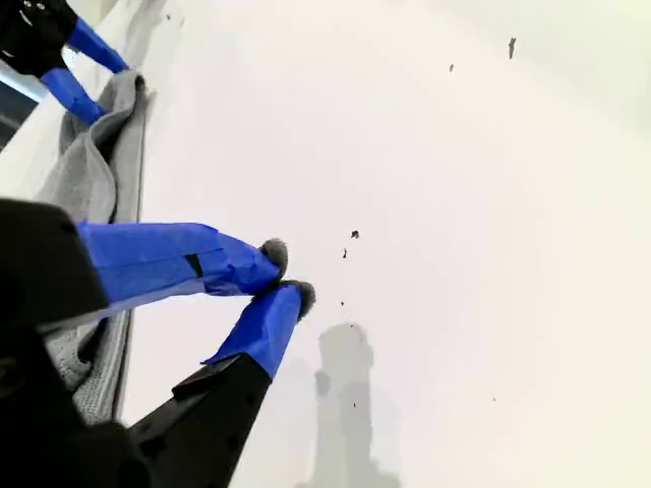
the towel at pixel [97, 173] observed depth ... 34 cm
depth reading for the spot at pixel [447, 243] ... 16 cm
the spot at pixel [542, 18] / the towel at pixel [97, 173] distance ... 30 cm
depth excess of the spot at pixel [255, 67] over the spot at pixel [530, 235] ... 14 cm
the spot at pixel [187, 172] compared to the spot at pixel [542, 18], nearer ... the spot at pixel [542, 18]
